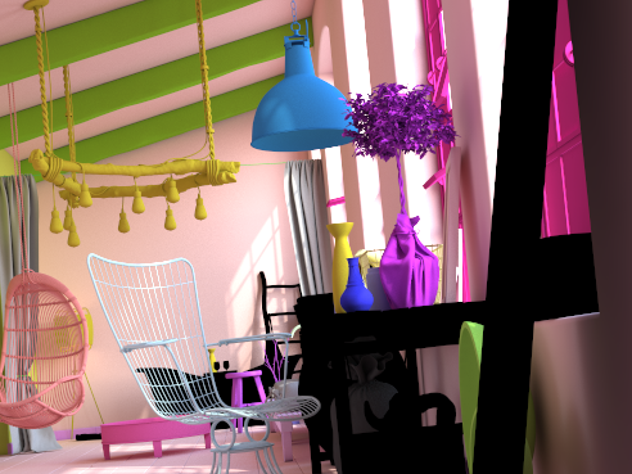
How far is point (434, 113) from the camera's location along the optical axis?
15.2 ft

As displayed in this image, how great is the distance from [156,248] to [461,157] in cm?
901

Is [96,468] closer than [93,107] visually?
Yes

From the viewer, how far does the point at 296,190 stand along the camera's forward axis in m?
11.8

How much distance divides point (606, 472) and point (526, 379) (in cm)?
105

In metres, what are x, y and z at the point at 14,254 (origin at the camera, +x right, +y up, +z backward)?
(-2.99, -0.19, -11.56)

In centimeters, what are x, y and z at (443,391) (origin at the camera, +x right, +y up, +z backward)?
(66, -80, -584)

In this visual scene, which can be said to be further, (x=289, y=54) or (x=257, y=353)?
(x=257, y=353)

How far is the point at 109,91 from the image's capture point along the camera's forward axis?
37.8ft

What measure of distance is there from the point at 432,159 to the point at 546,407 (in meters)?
2.93

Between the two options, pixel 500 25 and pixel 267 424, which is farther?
pixel 267 424

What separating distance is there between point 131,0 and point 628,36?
283 inches

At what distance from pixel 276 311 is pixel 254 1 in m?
4.79

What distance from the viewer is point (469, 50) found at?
4.64 metres

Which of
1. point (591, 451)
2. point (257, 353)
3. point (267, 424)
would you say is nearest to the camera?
point (591, 451)

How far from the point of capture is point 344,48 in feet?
29.7

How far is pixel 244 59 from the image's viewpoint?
11664 mm

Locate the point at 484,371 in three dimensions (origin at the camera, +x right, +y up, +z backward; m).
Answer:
(0.49, -0.39, -3.25)

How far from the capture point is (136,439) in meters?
8.90

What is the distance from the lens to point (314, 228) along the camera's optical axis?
1180cm

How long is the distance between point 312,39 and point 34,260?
359cm

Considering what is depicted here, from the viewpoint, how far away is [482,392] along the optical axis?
324 cm

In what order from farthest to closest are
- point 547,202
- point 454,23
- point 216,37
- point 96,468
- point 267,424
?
point 216,37, point 96,468, point 267,424, point 454,23, point 547,202
